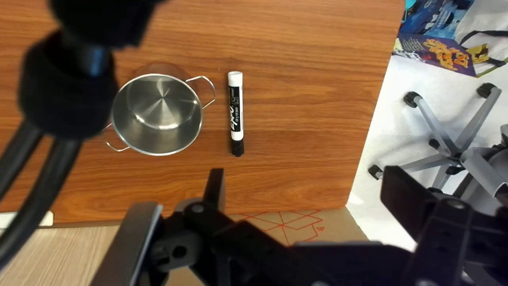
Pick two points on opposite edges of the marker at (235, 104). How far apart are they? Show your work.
Physical span ≈ 11.8 cm
Edges: (235, 71), (236, 156)
Span in pixels = √((236 − 235)² + (156 − 71)²) = 85 px
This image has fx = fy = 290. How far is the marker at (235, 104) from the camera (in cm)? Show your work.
Distance = focal length × physical span / span in pixels = 290 × 11.8 / 85 = 40.3 cm
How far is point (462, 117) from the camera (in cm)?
144.6
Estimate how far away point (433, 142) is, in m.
1.43
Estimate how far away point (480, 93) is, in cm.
135.1
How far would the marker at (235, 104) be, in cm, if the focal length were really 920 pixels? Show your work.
Distance = focal length × physical span / span in pixels = 920 × 11.8 / 85 = 127.7 cm
